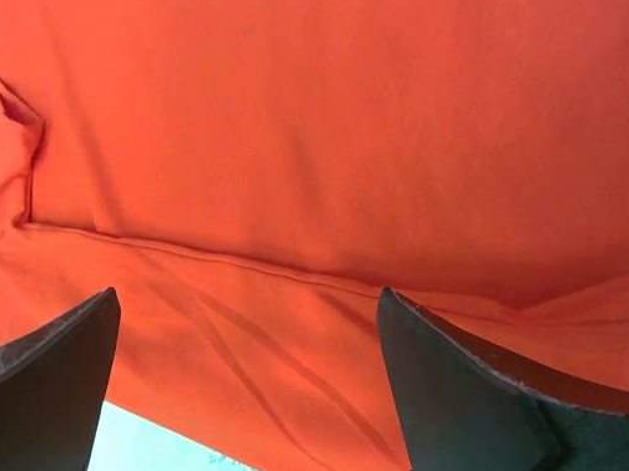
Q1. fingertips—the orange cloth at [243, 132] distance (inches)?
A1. 4.5 in.

